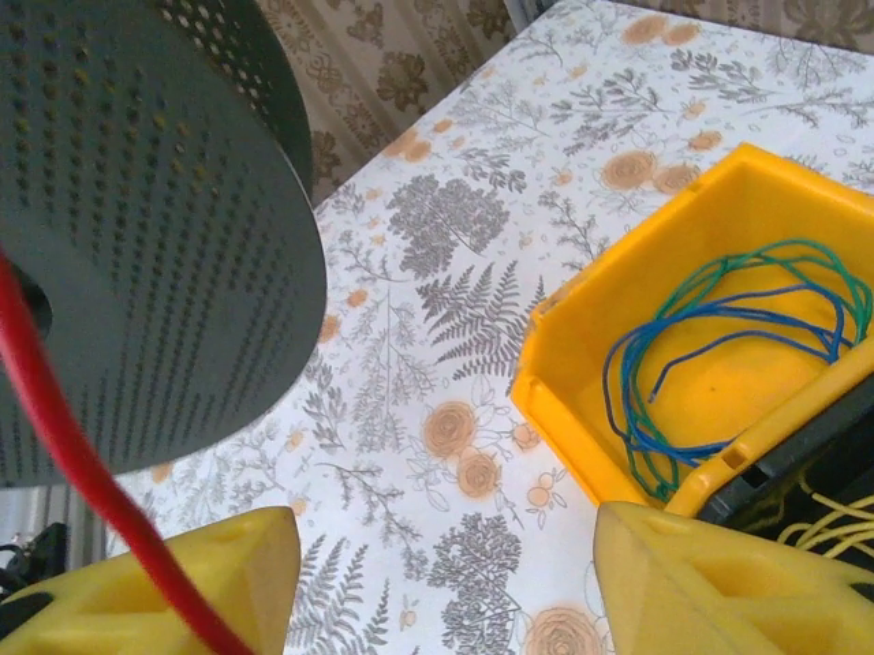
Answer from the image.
Which ways, and how much each, should the gripper shift so its fingertips land on the yellow bin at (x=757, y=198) in centimeters? Use signs: + is left and down and forward.
Answer: (-16.3, -1.7, +20.3)
The dark grey perforated plastic spool relative to the end effector axis, up/down, as seen from the wrist camera in centimeters? Count down as positive.
Answer: -3.9
Is the dark grey perforated plastic spool right of the gripper or left of it?
Answer: left
How far in the gripper's pointing direction does the dark grey perforated plastic spool lie beyond the fingertips in centimeters?
Answer: 5.3
